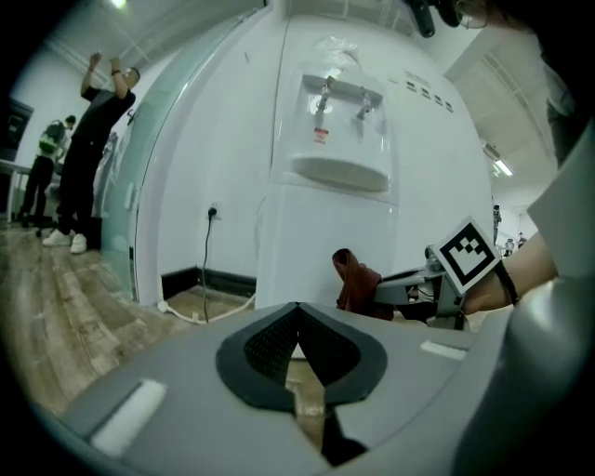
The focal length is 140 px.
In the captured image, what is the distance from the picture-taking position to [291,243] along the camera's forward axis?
27.0 centimetres

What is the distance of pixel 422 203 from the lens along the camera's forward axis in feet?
1.761

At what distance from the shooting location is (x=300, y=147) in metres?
0.288

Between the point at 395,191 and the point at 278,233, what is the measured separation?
28.7 cm

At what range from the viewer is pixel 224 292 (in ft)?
1.928

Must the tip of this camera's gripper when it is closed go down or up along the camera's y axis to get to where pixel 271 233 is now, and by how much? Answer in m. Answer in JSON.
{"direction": "up", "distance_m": 0.057}

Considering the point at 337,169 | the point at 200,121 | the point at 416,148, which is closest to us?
the point at 337,169

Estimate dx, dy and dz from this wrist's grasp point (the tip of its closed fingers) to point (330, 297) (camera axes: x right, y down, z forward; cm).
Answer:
(6.3, 7.6, 16.1)

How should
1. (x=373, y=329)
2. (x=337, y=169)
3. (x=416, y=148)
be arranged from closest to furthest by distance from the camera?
(x=373, y=329)
(x=337, y=169)
(x=416, y=148)

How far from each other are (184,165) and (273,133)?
414mm

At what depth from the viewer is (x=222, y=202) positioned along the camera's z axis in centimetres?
58.7

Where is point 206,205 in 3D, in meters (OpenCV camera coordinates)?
(-0.421, -0.140, 0.590)

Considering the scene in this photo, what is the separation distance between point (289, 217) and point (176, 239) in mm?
524

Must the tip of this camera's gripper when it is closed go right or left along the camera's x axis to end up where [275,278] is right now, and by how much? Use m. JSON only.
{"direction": "left", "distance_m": 0.049}

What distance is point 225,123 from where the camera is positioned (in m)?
0.567

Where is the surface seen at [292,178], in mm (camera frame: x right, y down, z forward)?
(-7, -115, 267)

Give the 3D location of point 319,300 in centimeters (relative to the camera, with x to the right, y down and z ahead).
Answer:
(4.7, 13.3, 26.9)

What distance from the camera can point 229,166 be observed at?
1.895 ft

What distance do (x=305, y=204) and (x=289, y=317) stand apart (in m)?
0.218

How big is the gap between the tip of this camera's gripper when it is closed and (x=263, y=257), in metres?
0.174

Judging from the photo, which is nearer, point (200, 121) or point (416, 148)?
point (200, 121)

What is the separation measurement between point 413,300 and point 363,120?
432 millimetres

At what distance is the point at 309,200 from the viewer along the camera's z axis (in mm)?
270

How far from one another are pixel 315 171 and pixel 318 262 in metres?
0.180

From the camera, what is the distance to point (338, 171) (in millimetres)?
254

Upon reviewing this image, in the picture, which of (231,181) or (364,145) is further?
(231,181)

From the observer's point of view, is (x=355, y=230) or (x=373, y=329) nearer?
(x=373, y=329)
